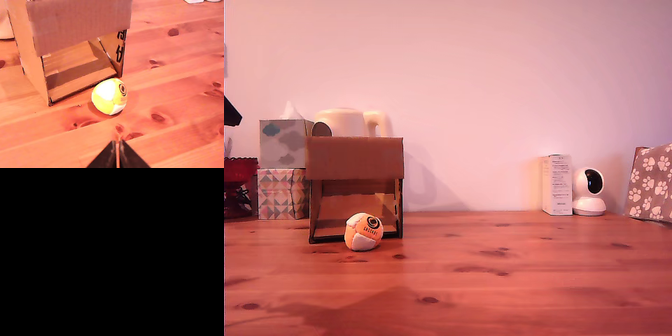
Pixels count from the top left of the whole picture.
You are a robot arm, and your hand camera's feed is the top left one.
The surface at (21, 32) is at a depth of 32.1 centimeters.
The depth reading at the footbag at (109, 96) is 33.9 centimeters.
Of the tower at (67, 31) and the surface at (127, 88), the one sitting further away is the surface at (127, 88).
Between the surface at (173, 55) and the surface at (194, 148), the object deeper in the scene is the surface at (173, 55).
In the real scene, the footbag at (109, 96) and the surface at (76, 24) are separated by 11.2 centimeters, point to point.
